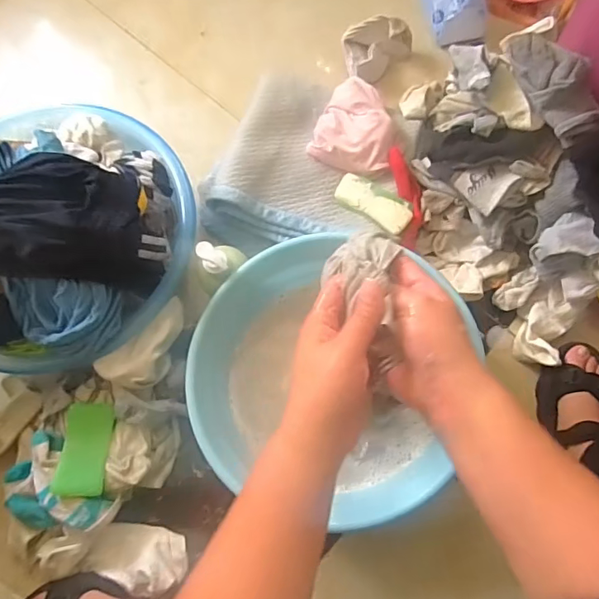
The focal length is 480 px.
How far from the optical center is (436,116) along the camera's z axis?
711mm

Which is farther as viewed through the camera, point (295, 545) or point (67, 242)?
point (67, 242)

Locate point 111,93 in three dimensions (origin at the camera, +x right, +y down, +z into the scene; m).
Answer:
(-0.316, -0.350, 0.890)

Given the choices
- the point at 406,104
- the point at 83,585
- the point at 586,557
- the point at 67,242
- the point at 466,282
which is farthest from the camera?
the point at 406,104

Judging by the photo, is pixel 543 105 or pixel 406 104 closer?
pixel 543 105

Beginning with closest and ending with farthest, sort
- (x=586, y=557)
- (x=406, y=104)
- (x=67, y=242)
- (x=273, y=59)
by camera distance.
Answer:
(x=586, y=557) < (x=67, y=242) < (x=406, y=104) < (x=273, y=59)

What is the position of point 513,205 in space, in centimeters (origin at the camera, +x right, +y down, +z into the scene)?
(29.8, -13.0, 64.6)

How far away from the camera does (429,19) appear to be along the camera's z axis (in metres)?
0.869

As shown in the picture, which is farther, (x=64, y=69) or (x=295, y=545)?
(x=64, y=69)

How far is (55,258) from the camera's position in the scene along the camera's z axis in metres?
0.548

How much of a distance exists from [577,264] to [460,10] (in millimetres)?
489

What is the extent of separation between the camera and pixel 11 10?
0.976 m

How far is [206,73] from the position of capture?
0.886 metres

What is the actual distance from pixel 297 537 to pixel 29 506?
49.5 centimetres

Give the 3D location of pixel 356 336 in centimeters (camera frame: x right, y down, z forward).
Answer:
(3.7, 2.4, 29.8)

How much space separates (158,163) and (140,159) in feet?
0.070

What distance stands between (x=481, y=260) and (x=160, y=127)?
1.894 feet

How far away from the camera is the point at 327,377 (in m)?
0.291

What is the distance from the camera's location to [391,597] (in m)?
0.589

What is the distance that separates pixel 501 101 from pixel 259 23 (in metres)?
0.490

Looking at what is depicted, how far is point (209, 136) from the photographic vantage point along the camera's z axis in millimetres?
850

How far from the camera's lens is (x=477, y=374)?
0.295 meters

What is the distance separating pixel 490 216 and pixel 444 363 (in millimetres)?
442
